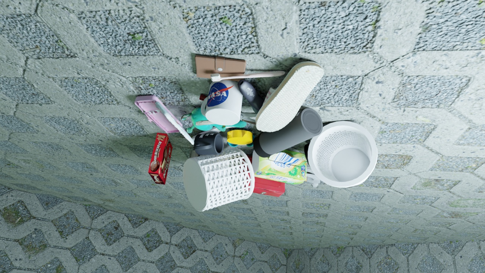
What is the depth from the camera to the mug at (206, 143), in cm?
115.7
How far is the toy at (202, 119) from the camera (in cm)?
103.8
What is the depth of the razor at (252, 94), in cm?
90.6
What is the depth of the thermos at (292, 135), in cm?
106.6
